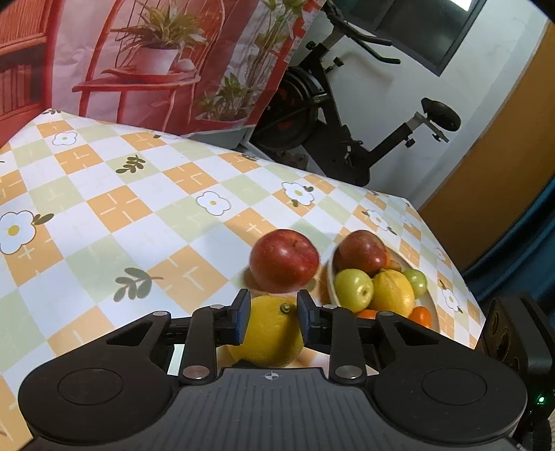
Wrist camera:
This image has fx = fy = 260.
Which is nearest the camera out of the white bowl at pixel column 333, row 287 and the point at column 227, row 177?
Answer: the white bowl at pixel column 333, row 287
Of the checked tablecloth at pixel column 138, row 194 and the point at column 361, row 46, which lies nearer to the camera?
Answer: the checked tablecloth at pixel column 138, row 194
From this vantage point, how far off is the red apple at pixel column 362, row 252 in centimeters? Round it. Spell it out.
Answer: twenty-eight centimetres
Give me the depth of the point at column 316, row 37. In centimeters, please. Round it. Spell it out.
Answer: one hundred four centimetres
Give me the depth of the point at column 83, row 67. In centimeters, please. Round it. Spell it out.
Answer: forty centimetres
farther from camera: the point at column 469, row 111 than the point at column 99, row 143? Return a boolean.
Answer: true
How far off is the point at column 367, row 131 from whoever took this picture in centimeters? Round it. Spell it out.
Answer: one hundred thirty-four centimetres
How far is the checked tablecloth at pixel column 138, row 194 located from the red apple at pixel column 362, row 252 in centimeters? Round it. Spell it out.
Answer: twenty-six centimetres
